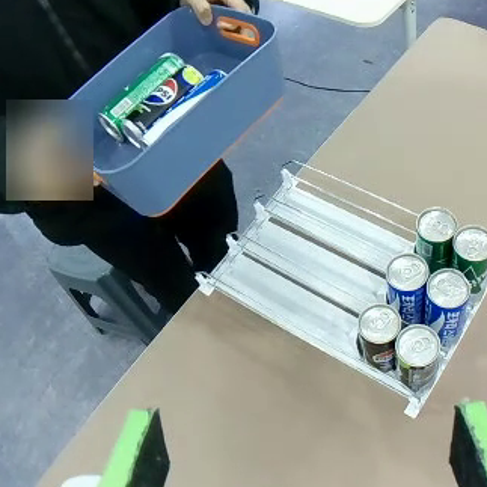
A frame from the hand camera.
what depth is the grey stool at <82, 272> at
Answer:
147.1 centimeters.
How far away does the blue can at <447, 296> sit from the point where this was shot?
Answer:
61.5 centimeters.
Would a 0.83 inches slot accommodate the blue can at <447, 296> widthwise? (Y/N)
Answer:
N.
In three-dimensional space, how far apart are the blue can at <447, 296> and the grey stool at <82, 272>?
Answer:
118.5 centimeters.
